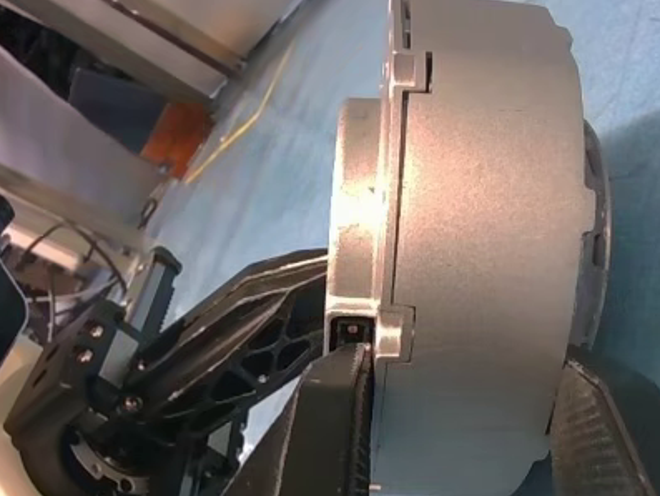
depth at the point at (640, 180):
14cm.
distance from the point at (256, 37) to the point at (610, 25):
79cm.
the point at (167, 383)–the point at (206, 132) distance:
91cm.
